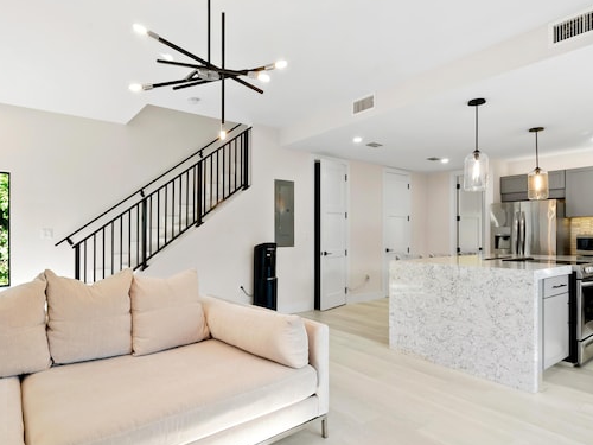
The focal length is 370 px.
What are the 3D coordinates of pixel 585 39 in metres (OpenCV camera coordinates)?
(2.01, -1.27, 2.76)

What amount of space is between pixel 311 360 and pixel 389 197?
5.47 metres

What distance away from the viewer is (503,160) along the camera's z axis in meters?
6.93

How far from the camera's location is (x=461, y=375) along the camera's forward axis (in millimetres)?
3373

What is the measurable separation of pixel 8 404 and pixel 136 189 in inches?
155

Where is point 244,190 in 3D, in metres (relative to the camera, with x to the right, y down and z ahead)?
(-0.73, -0.45, 5.18)

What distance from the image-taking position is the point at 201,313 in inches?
104

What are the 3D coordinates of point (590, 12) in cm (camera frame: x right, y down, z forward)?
(200, -143, 271)

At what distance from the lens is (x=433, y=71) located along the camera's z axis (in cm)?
362

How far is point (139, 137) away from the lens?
5247 millimetres

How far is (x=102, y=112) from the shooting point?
4546 millimetres

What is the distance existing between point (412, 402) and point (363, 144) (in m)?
3.60

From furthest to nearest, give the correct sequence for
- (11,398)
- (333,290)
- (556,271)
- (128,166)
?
(333,290) → (128,166) → (556,271) → (11,398)

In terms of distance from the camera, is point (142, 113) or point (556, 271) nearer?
point (556, 271)

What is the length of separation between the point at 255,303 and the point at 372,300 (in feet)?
8.54

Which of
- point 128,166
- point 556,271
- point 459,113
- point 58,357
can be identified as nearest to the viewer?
point 58,357

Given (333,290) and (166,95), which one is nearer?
(166,95)

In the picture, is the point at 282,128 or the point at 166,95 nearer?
the point at 166,95

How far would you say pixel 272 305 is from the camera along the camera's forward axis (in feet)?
16.6

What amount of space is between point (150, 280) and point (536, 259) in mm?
4049

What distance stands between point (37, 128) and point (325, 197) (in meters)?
4.09

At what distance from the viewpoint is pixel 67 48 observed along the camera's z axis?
3.03m

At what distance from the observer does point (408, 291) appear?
3908 mm
